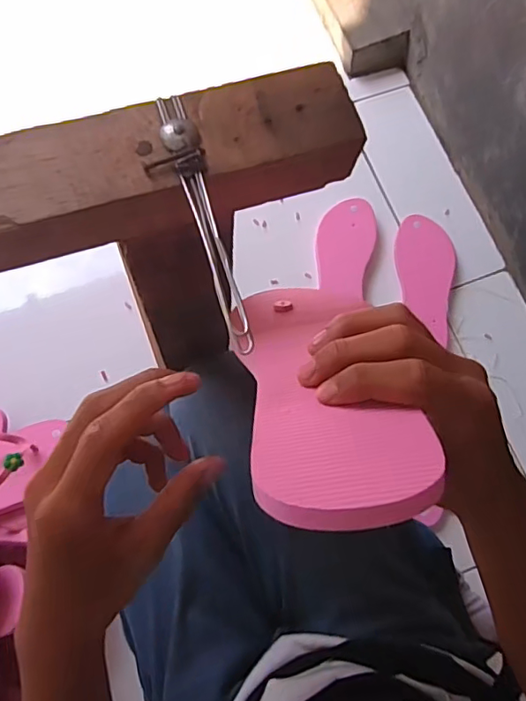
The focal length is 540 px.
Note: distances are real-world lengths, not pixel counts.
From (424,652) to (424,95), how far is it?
881 millimetres

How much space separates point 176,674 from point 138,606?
67mm

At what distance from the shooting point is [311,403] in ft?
0.813

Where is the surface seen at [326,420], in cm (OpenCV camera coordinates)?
(2.8, 3.1, 23.4)

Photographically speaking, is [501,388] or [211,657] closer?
[211,657]

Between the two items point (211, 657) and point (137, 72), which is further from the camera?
point (137, 72)

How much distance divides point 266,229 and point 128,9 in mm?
899

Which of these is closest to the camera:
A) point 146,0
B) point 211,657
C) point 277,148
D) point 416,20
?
point 277,148

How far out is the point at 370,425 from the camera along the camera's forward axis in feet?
0.739

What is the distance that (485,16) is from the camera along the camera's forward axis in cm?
76.6

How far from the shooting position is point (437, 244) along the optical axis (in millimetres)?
868

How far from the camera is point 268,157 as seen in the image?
28.4 centimetres

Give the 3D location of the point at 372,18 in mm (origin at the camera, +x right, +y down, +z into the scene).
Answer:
(199, -601, 971)

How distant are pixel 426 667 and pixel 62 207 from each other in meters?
0.448

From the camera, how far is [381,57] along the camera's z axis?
0.976 meters

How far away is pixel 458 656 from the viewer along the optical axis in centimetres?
46.1

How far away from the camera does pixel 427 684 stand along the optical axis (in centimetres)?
43.8

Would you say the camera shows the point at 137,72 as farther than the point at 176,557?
Yes

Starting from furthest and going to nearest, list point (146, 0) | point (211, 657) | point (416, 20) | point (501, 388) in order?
1. point (146, 0)
2. point (416, 20)
3. point (501, 388)
4. point (211, 657)

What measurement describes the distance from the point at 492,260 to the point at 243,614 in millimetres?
682

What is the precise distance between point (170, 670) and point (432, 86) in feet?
3.103

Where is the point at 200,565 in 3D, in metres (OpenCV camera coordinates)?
(-0.057, 0.198, 0.494)

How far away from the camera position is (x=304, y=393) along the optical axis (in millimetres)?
258
